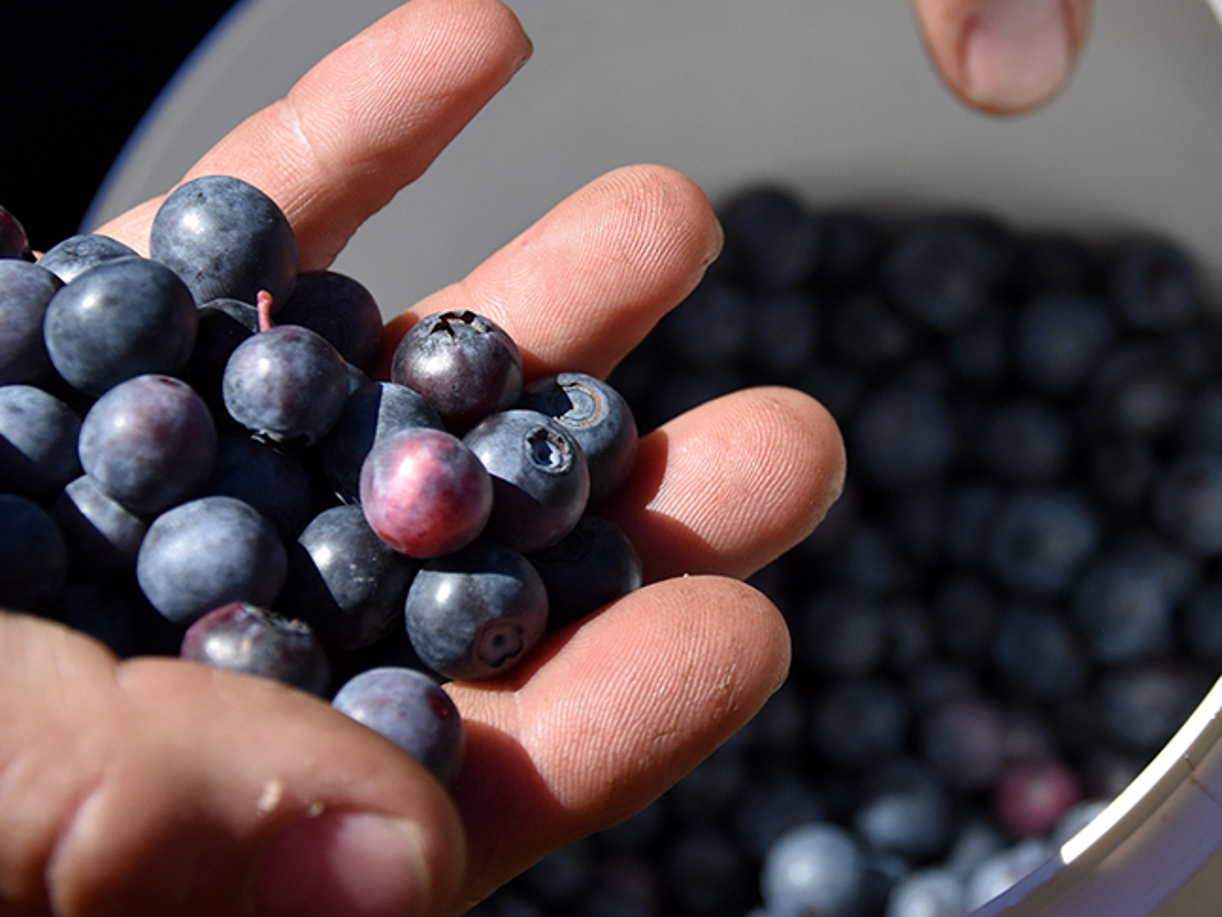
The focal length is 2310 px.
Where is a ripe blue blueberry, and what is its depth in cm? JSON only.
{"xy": [119, 323], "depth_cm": 23.2}
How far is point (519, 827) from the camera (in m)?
0.232
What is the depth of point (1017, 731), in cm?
35.6
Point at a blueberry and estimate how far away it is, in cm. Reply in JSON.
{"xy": [227, 240], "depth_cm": 24.8}
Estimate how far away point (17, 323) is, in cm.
23.8
